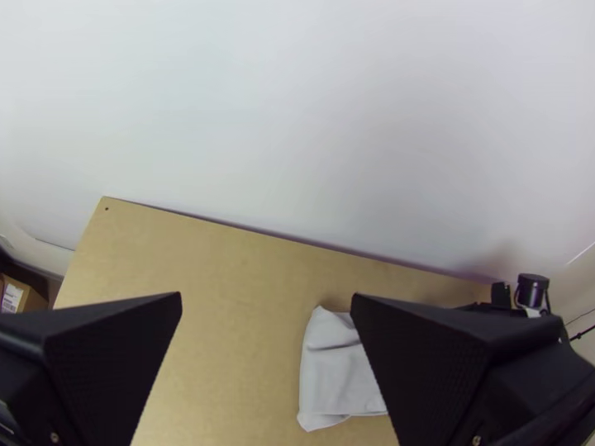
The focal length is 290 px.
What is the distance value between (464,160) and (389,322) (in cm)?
41.8

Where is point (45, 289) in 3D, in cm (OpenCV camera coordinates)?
(-123.5, 33.4, 97.7)

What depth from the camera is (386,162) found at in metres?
0.409

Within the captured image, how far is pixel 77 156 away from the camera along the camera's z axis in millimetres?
378

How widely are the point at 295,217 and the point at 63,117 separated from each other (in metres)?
0.442

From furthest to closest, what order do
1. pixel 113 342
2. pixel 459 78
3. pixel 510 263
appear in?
pixel 510 263, pixel 459 78, pixel 113 342

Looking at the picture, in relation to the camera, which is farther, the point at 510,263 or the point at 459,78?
the point at 510,263

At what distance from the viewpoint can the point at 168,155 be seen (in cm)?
39.7

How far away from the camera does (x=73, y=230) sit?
0.585 metres

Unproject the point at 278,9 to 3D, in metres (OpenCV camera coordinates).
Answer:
(-0.013, -0.218, 0.230)

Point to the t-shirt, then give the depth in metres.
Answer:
(339,376), 0.424 metres

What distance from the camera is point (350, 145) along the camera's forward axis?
38.6 cm

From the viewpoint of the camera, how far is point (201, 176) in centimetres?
43.6

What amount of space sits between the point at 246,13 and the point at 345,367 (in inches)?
20.66

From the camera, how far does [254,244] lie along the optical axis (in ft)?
1.723

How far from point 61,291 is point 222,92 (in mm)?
406

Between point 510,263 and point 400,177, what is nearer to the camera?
point 400,177

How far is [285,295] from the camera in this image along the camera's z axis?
489 millimetres
